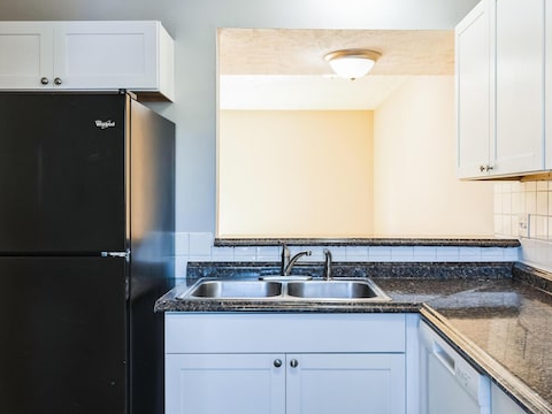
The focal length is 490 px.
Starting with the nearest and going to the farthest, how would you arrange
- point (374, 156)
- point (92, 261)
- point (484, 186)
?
point (92, 261), point (484, 186), point (374, 156)

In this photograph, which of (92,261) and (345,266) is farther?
(345,266)

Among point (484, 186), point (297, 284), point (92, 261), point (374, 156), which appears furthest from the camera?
point (374, 156)

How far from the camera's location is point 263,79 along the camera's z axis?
15.7 ft

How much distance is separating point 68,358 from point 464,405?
130 centimetres

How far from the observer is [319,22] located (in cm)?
237

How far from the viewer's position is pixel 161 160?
215 centimetres

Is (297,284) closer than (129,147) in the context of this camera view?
No

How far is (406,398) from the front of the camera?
179 cm

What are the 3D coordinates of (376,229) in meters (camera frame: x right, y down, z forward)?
(1.33, 0.30, 6.49)

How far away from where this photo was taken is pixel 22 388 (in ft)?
5.76

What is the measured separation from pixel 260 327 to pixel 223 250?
63 cm

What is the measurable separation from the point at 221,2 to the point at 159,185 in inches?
38.0

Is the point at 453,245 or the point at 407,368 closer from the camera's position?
the point at 407,368

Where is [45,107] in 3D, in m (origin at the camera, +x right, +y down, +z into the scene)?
(-0.81, -0.35, 1.75)

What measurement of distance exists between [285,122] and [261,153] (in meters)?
0.52

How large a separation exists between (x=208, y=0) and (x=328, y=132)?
14.2 feet

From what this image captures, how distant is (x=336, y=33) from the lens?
2423mm

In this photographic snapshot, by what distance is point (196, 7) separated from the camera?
2.39 metres

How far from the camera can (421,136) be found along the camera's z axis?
13.7 feet

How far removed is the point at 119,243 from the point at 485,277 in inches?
65.5

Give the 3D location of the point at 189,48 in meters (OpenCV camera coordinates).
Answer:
(-0.42, -0.76, 2.39)

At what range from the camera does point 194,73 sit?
2396mm
